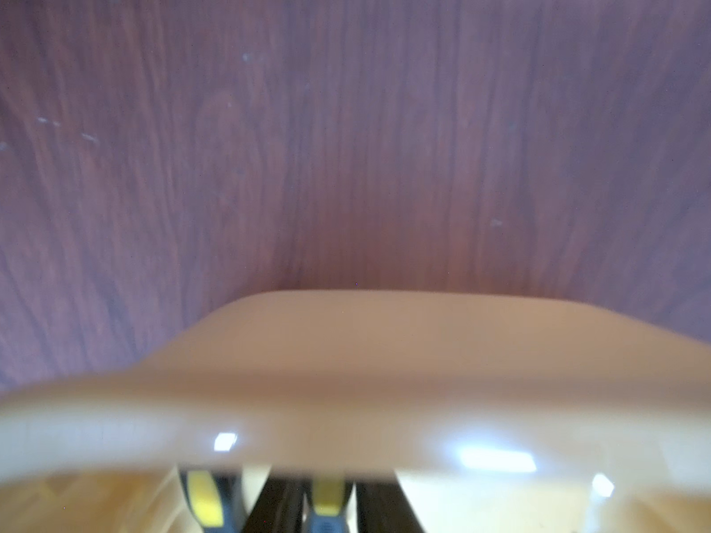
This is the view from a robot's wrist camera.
- what is distance of the point at <16, 96> to the camera
In centimeters, please.
- around 7.3 cm
- Under 3.6 cm from the camera, the point at <49, 308>?
- no
- Roughly how far is the point at <16, 96> from the point at <551, 34> in the actual scene? In centimeters, please.
- around 13.6 cm
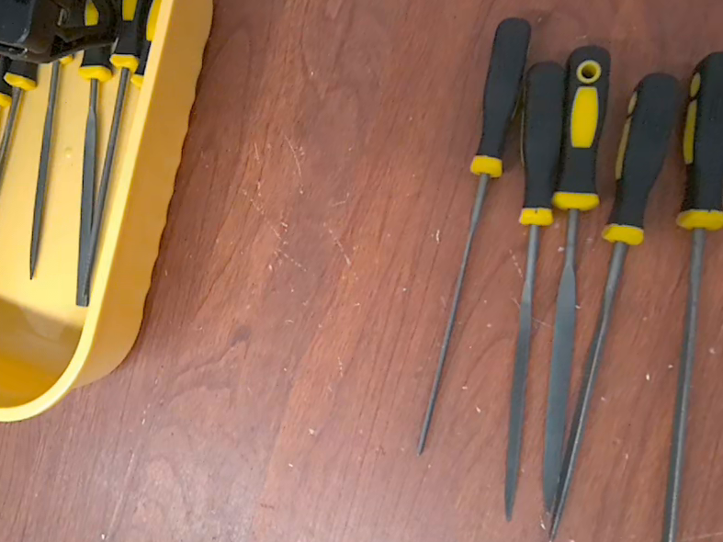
- what is distance of the point at <2, 380> to the camera
In centimeters, please.
- around 27.8 cm
- Under 12 cm from the camera, the point at <132, 313>?
- no
- Roughly how far is the point at <205, 307> from the point at <132, 313> in the actual scene? In centimeters, please.
- around 3.6 cm
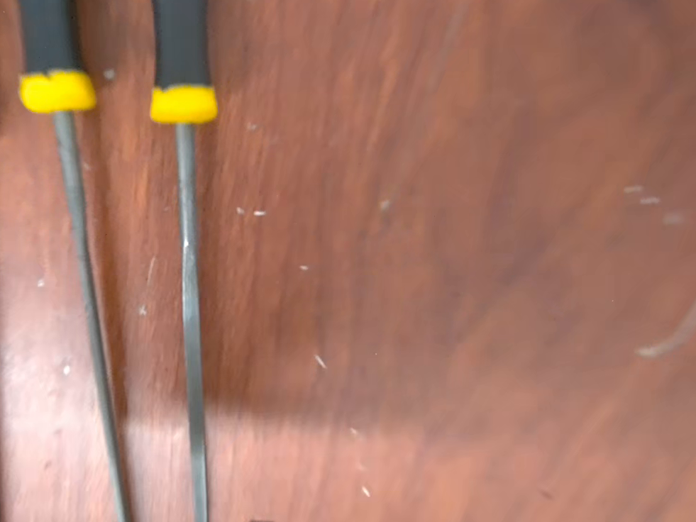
- what is distance of the point at <349, 11> to the camera
In centimeters, please.
- around 9.8 cm
- Under 5.5 cm from the camera, the point at <379, 475>?
- no
- Roughly how far is the point at <340, 51> from the point at <203, 428> in the actual scene? In centimeters, please.
- around 8.3 cm
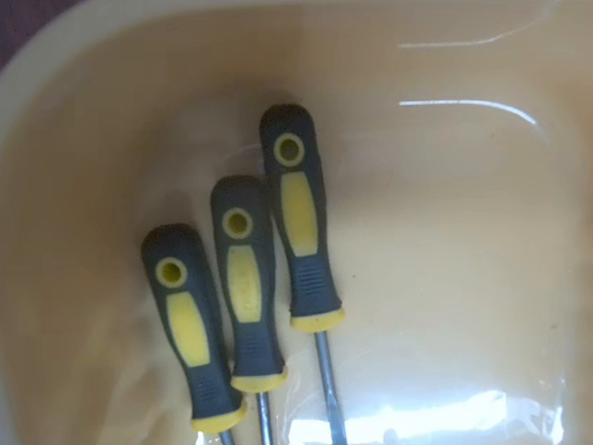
- what is distance of the point at <157, 255> to the camera
In centimeters, please.
- around 14.3 cm
- Under 6 cm from the camera, the point at <285, 1>?
- no
- Roughly how far is the point at <291, 203> from the point at <412, 164> in the actual scene? In centimeters, please.
- around 4.2 cm
